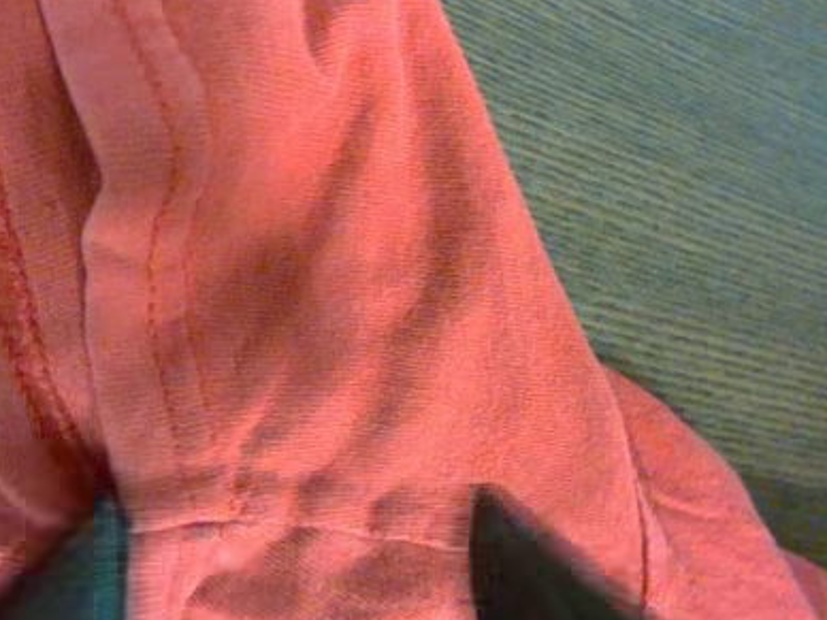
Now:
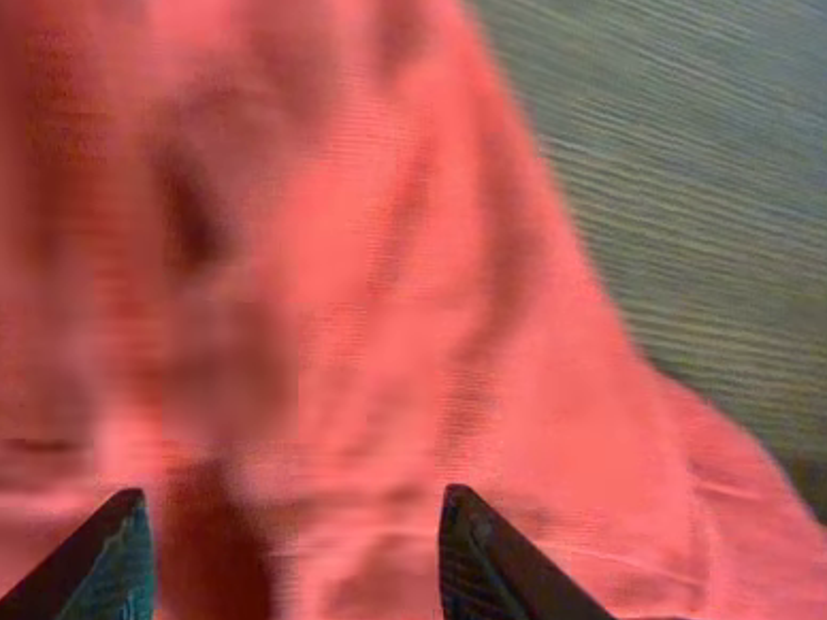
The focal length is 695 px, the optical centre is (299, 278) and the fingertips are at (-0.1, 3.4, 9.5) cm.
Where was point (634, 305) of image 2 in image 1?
[599, 299]
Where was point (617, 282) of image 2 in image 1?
[580, 272]
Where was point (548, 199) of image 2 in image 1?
[502, 168]
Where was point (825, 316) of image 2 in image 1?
[811, 328]
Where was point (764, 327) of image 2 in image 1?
[741, 334]
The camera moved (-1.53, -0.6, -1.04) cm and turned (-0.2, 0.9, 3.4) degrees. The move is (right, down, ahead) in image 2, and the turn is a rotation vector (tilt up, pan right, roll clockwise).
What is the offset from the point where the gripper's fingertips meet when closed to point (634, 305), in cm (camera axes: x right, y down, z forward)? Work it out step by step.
Match in image 1: (599, 299)
Lens distortion: small
Corrected for the turn = (599, 299) rotated by (0.2, -0.9, -3.4) degrees = (587, 279)
Shift in x = 587 - 634 = -47 px
Pixels from centre = 587 - 299 = 288 px
Depth = (focal length * move right - pixels from centre * move ahead) / shift = (695 * (-1.53) - 288 * (-1.04)) / (-47) = (-1063.35 - (-299.52)) / (-47) = -763.83 / (-47) = 16.3 cm
Right of the camera = (x - centre x) * depth / focal length = (634 - 299) * 16.3 / 695 = 7.9 cm
Down from the camera = (y - centre y) * depth / focal length = (305 - 278) * 16.3 / 695 = 0.6 cm
From the fingertips = (right, down, depth) - fingertips = (7.9, 0.6, 16.3) - (-0.1, 3.4, 9.5) = (8.0, -2.8, 6.8) cm
Between the fingers? no
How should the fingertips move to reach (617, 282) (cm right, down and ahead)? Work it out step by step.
Match in image 1: (580, 272)
Lens distortion: small
Corrected for the turn = (580, 272) rotated by (0.2, -0.9, -3.4) degrees = (566, 253)
Shift in x = 566 - 617 = -51 px
Pixels from centre = 566 - 299 = 267 px
Depth = (focal length * move right - pixels from centre * move ahead) / shift = (695 * (-1.53) - 267 * (-1.04)) / (-51) = (-1063.35 - (-277.68)) / (-51) = -785.67 / (-51) = 15.4 cm
Right of the camera = (x - centre x) * depth / focal length = (617 - 299) * 15.4 / 695 = 7.0 cm
Down from the camera = (y - centre y) * depth / focal length = (282 - 278) * 15.4 / 695 = 0.1 cm
From the fingertips = (right, down, depth) - fingertips = (7.0, 0.1, 15.4) - (-0.1, 3.4, 9.5) = (7.1, -3.3, 5.9) cm
Between the fingers? no
